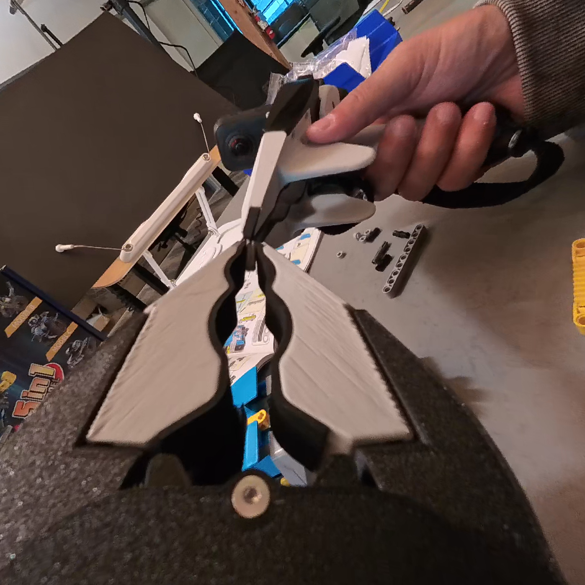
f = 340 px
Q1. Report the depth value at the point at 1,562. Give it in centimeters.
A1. 4.5 centimeters

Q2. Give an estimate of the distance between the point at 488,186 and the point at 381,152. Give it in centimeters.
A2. 9.1 centimeters

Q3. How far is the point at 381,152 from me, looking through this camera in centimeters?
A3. 20.0 centimeters

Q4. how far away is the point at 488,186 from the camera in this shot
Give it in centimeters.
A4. 24.2 centimeters

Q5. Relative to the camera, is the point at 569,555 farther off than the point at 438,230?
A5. no

